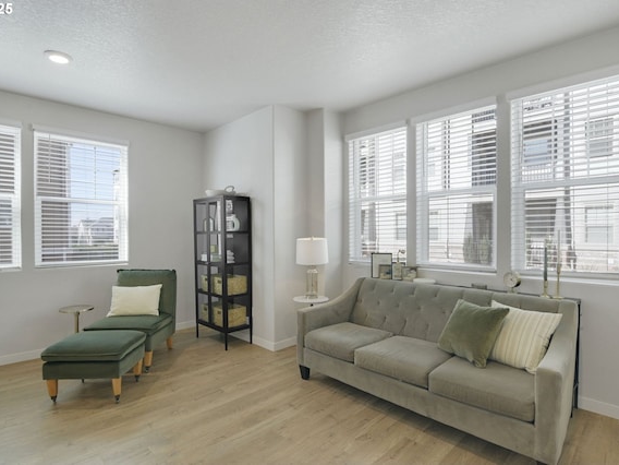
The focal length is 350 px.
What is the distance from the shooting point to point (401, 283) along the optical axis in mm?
3410

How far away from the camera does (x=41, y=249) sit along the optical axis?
389 cm

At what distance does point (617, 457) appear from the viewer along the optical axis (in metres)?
2.09

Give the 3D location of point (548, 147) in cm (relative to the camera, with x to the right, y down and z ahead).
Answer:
(197, -70, 288)

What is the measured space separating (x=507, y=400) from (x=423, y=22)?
8.11 ft

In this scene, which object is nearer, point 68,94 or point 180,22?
point 180,22

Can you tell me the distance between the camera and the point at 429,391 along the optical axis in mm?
2352

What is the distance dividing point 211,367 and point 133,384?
0.72m

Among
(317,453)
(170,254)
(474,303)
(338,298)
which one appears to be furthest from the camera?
(170,254)

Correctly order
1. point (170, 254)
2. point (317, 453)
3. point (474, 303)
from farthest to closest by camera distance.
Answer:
point (170, 254)
point (474, 303)
point (317, 453)

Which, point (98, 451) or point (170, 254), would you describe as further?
point (170, 254)

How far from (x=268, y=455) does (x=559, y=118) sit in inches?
130

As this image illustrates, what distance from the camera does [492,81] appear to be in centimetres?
313

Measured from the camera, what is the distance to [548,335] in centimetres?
231

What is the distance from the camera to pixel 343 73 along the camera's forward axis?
10.7ft

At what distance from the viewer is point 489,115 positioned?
3198mm

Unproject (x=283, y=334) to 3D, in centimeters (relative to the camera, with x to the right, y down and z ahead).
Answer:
(-30, 121, 416)

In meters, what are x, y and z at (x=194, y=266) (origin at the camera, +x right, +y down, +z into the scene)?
(-1.65, 0.49, 5.06)

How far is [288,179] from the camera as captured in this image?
4.22 metres

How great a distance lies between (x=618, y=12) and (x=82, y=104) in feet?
16.2

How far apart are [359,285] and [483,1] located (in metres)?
2.59

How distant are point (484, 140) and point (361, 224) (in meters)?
1.65

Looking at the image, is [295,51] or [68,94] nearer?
[295,51]
